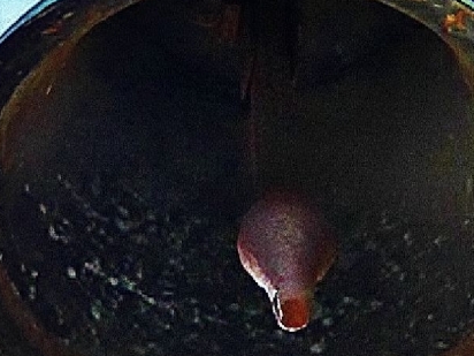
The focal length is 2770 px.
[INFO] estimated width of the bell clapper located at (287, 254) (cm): 7.1
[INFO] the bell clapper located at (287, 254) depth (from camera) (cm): 199.5
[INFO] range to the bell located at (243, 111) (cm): 219.8
